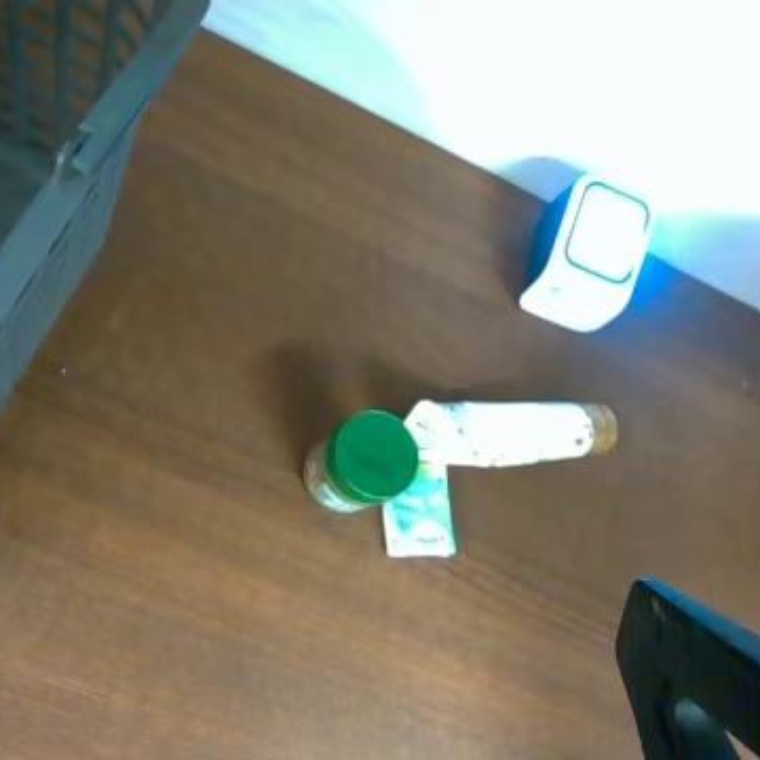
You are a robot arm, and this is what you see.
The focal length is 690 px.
The off-center distance of the jar at (362, 463) from the gripper centerline is 5.3 centimetres to the right.
The approach-axis offset between the TCP and the jar at (362, 463) is 35.3 centimetres.
